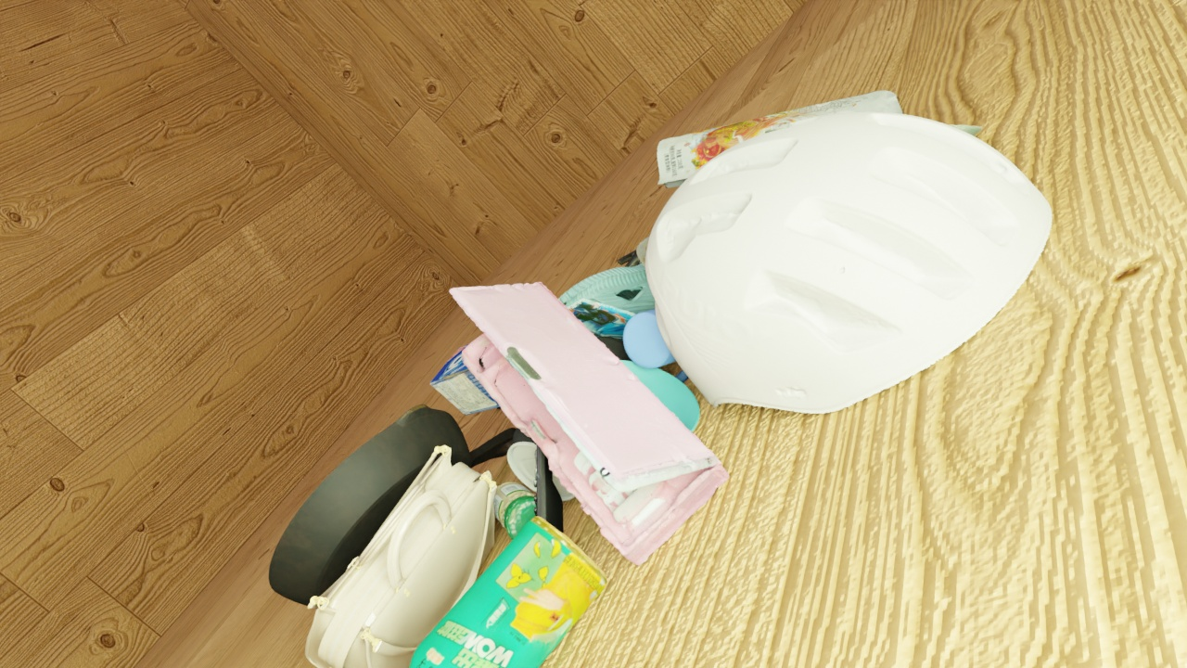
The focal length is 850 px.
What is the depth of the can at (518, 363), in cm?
77.2
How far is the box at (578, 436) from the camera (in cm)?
59.4
